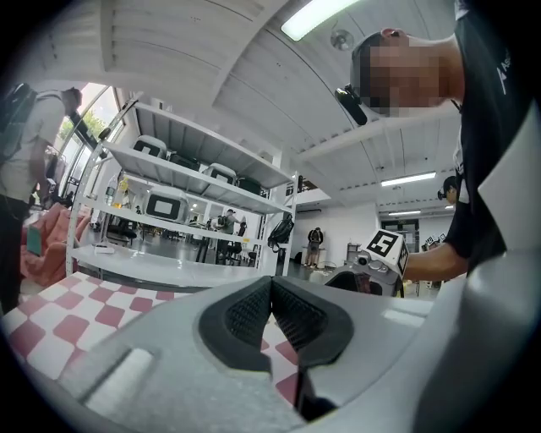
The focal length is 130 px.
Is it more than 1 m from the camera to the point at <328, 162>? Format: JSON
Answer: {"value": true}
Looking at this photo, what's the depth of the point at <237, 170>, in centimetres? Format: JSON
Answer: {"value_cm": 167}
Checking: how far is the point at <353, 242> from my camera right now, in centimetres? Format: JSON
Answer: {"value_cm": 428}
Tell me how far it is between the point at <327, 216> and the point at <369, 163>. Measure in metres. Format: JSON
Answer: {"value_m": 2.97}
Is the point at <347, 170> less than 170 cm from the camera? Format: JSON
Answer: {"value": false}
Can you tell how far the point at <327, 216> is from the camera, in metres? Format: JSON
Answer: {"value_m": 5.13}
